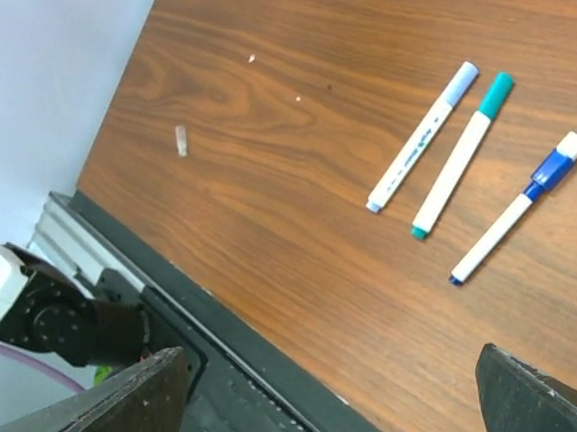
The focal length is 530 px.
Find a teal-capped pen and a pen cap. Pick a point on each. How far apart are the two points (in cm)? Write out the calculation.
Teal-capped pen: pixel (477, 127), depth ≈ 35.4 cm
Pen cap: pixel (494, 96), depth ≈ 35.0 cm
Difference in the image plane ≈ 2.2 cm
Depth difference = 35.4 - 35.0 = 0.4 cm
Total distance = sqrt(difference in the image plane^2 + depth difference^2) = sqrt(2.2^2 + 0.4^2) = 2.2 cm
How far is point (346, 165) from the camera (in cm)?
42.4
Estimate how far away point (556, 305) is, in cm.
31.5
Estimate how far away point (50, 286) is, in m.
0.412
